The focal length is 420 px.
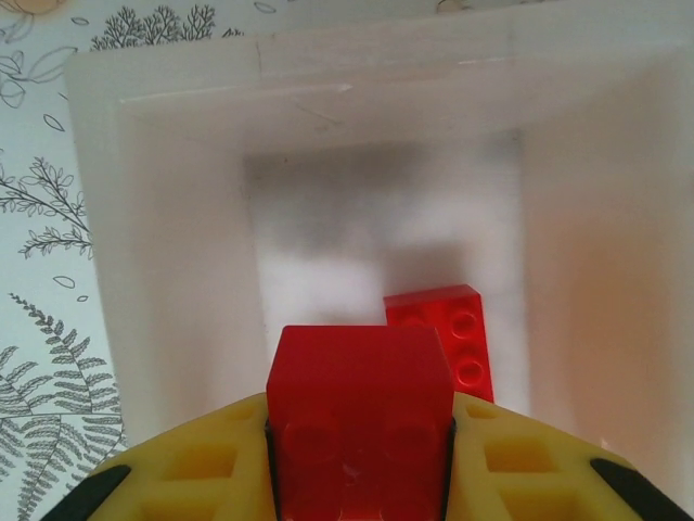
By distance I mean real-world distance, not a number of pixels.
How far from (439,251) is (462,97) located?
0.068m

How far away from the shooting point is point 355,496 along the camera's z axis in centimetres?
7.7

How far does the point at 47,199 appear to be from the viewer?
0.159 m

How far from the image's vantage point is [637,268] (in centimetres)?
9.7

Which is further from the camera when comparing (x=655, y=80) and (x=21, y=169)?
(x=21, y=169)

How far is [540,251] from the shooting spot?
0.147 meters

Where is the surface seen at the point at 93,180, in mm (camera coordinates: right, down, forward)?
(-49, -15, 80)

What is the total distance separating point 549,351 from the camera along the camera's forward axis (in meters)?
0.148

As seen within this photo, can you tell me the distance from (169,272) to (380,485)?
0.063 meters

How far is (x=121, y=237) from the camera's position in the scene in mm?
82

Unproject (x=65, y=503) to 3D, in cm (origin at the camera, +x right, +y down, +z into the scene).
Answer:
(-3.8, 3.2, 5.5)

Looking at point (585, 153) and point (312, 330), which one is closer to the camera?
point (312, 330)

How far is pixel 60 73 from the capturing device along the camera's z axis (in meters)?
0.153

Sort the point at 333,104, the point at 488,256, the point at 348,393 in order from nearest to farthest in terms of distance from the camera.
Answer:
the point at 348,393
the point at 333,104
the point at 488,256

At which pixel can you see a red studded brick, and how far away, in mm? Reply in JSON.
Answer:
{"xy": [359, 402], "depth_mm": 73}

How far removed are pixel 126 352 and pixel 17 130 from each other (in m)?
0.125

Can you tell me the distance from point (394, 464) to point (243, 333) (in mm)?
84

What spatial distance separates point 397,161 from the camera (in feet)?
0.501

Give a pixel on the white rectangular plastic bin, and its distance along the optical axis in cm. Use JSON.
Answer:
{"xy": [174, 271], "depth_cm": 9.7}
